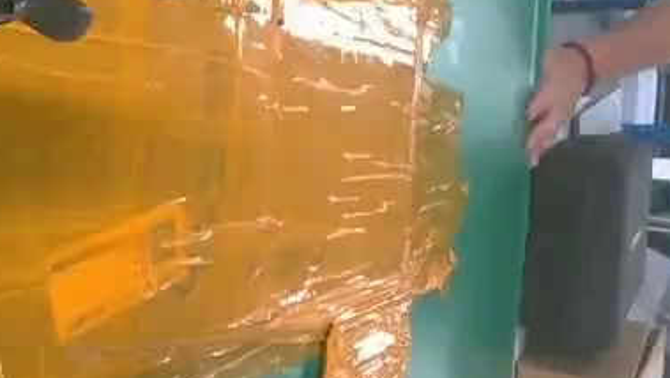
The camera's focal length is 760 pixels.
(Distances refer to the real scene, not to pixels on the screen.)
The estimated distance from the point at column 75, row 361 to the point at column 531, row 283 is 0.656 metres.
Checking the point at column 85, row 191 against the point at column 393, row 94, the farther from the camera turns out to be the point at column 393, row 94.
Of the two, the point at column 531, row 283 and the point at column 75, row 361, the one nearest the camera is the point at column 75, row 361.
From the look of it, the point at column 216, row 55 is 0.335 metres from the camera.
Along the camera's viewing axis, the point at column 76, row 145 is 0.264 metres out.
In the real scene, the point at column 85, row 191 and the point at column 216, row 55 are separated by 0.097 metres, point to point.
